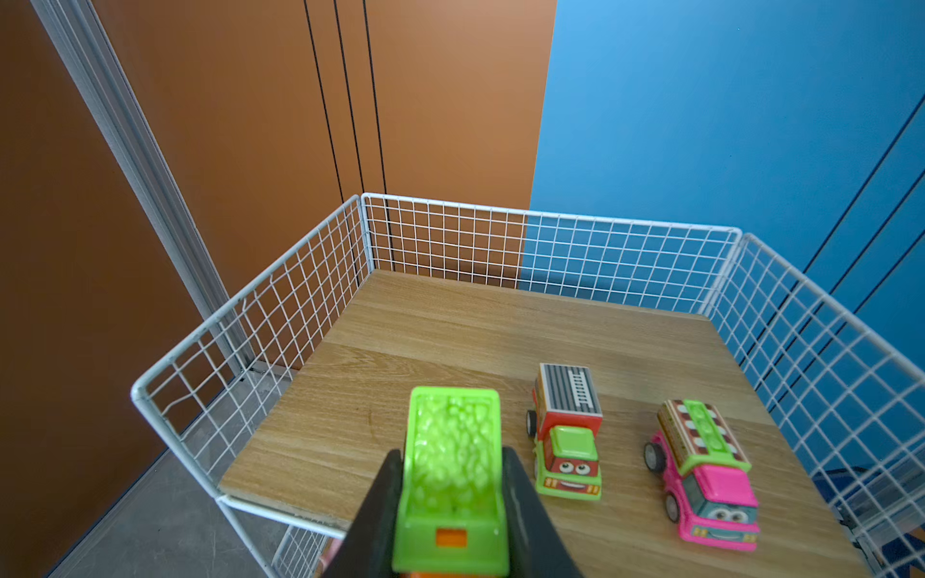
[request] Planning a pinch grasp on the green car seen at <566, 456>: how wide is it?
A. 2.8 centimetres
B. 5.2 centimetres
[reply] A.
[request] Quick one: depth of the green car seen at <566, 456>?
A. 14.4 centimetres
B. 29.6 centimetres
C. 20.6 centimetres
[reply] A.
